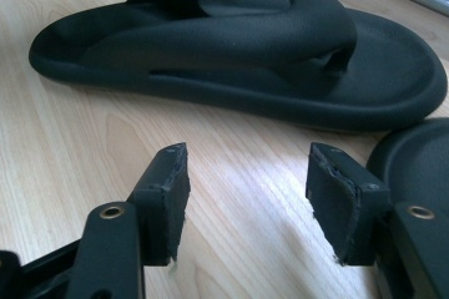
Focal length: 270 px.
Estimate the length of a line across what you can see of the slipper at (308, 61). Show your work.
Actual size ≈ 27.2 cm
Edges: (60, 20), (445, 84)
Size in the image = √((445 - 60)² + (84 - 20)²) = 390 px
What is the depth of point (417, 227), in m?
0.061
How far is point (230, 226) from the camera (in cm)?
14.8
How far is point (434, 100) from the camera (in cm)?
14.1
